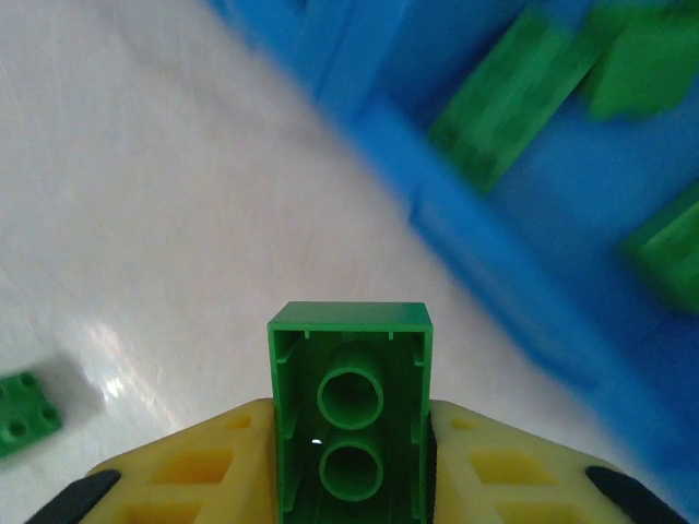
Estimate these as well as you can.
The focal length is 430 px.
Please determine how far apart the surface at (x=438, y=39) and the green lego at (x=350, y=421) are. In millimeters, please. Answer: 112
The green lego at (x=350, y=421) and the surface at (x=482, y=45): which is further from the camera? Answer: surface at (x=482, y=45)
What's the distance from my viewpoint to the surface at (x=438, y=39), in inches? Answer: 5.1
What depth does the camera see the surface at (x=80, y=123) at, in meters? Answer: 0.187
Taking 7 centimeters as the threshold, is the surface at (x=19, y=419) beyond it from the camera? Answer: yes
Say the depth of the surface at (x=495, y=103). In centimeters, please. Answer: 15.3
